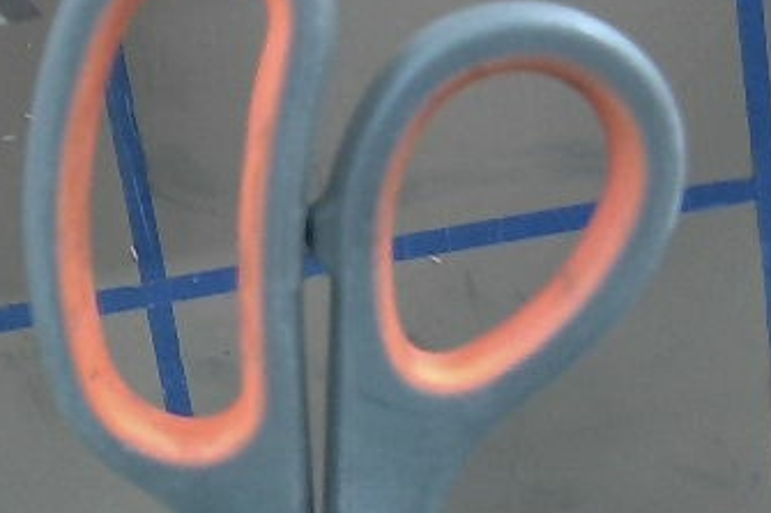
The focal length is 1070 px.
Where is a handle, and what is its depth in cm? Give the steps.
Pixel: (226, 470)
Endpoints: (30, 285), (299, 295)
Size in pixels = sqrt((299 - 30)^2 + (295 - 285)^2) = 269 px
Real size: about 3.4 cm
Depth = focal length * real size / size in pixels = 1070 * 3.4 / 269 = 13.5 cm
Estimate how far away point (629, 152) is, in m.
0.14
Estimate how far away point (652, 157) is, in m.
0.14
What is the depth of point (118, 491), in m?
0.42
